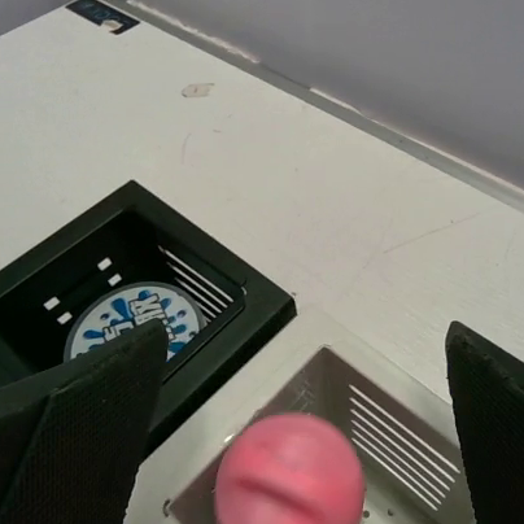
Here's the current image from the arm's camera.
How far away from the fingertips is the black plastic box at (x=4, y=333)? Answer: The gap is 13.9 centimetres.
